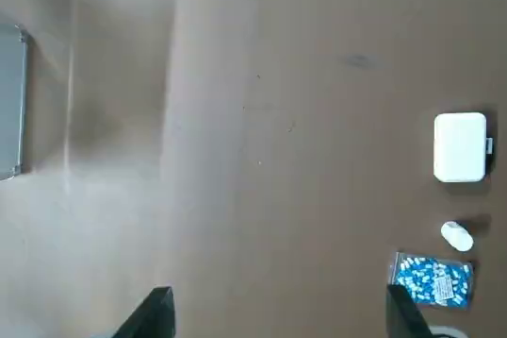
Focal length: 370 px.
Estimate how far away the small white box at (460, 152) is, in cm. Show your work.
Actual size ≈ 10.6 cm
Endpoints: (460, 113), (460, 181)
Size in the image = 181 - 113 = 68 px
Depth = focal length · actual size / size in the image = 370 · 10.6 / 68 = 57.7 cm
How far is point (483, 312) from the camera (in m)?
0.64
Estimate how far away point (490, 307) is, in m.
0.63
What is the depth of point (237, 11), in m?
0.58
